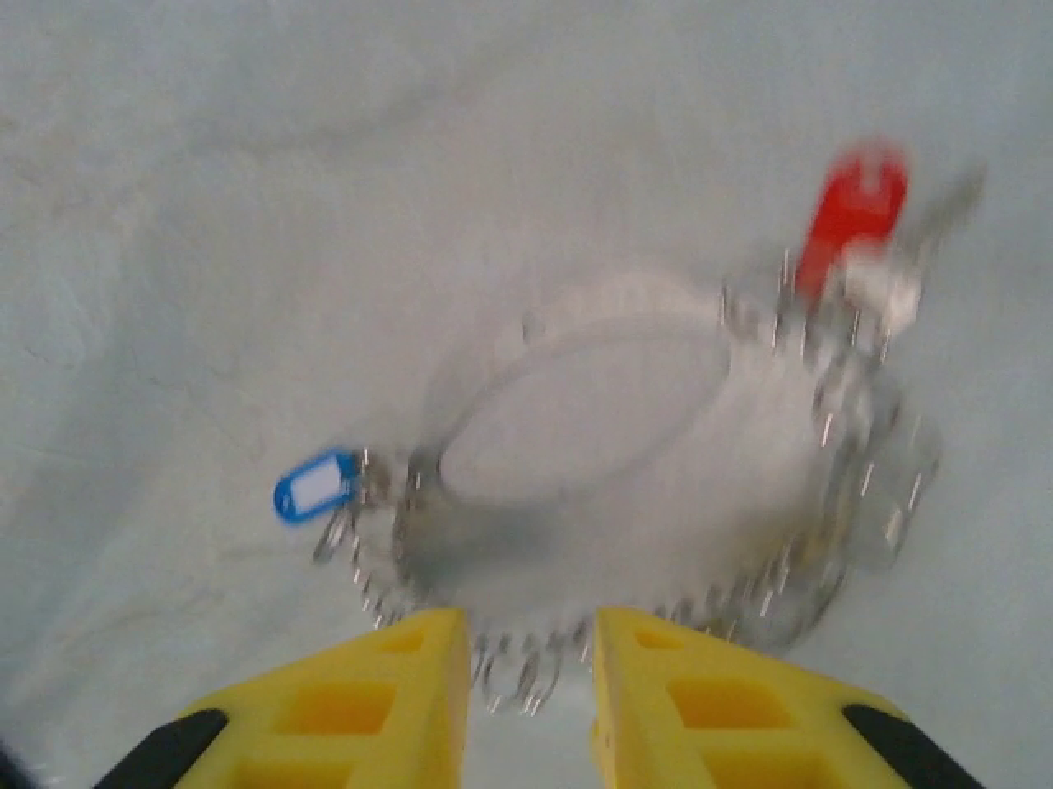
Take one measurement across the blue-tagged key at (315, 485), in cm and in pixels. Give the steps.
Physical size ≈ 2.4 cm
Edge pixels: (304, 462), (328, 510)
Size in pixels = √((328 − 304)² + (510 − 462)²) = 54 px
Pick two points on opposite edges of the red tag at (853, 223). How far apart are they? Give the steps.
Physical size ≈ 2.2 cm
Edge pixels: (816, 211), (889, 235)
Size in pixels = √((889 − 816)² + (235 − 211)²) = 77 px
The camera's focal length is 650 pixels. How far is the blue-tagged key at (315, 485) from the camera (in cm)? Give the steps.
Distance = focal length × physical size ÷ size in pixels = 650 × 2.4 ÷ 54 = 28.9 cm
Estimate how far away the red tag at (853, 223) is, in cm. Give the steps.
Distance = focal length × physical size ÷ size in pixels = 650 × 2.2 ÷ 77 = 18.6 cm
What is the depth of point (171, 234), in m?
0.32
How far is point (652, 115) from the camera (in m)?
0.22
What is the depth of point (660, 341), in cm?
21.4
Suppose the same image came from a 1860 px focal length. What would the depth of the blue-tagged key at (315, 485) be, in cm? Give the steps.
Distance = focal length × physical size ÷ size in pixels = 1860 × 2.4 ÷ 54 = 82.7 cm
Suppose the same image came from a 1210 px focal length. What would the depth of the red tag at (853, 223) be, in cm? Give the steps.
Distance = focal length × physical size ÷ size in pixels = 1210 × 2.2 ÷ 77 = 34.6 cm
